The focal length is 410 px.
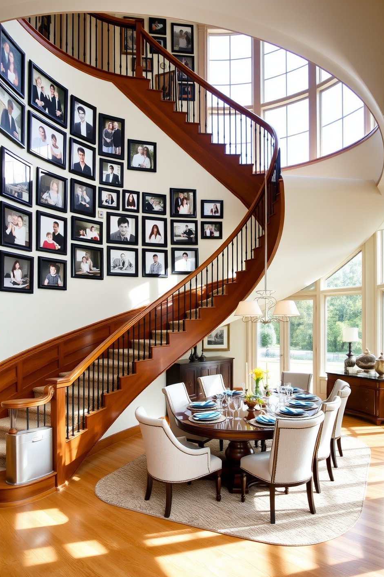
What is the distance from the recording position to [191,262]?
726 cm

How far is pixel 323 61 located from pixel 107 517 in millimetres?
4063

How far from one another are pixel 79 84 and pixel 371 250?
5805mm

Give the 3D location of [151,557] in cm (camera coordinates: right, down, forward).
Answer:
(-30, 200, 300)

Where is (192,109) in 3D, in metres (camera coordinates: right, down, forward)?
(0.02, -3.85, 8.83)

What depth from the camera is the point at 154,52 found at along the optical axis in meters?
8.38

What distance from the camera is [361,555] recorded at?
300 centimetres

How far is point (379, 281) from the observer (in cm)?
756

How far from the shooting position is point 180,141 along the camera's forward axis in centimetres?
722

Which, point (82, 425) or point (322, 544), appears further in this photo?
point (82, 425)

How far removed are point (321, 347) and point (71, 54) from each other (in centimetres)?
744

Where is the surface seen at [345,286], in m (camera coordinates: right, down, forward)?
(3.09, -0.05, 8.20)

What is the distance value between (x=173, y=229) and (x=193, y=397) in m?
2.96

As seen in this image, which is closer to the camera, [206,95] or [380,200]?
[380,200]

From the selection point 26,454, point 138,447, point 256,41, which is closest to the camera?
point 26,454

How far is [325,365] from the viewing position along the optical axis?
837 centimetres

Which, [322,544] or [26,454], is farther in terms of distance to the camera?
[26,454]

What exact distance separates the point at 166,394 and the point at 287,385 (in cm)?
175

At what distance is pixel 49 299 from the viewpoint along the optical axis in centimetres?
552

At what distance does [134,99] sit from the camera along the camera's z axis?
6.95 m

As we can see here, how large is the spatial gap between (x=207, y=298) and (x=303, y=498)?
10.9 feet

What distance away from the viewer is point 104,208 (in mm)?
6497

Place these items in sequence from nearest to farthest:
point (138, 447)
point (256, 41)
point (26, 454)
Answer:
point (26, 454) → point (138, 447) → point (256, 41)
